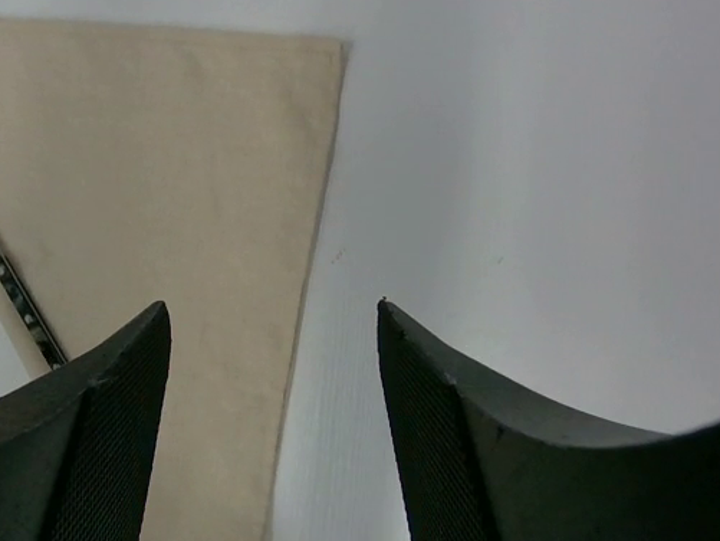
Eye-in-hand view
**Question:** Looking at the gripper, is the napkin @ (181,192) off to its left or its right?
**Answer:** Left

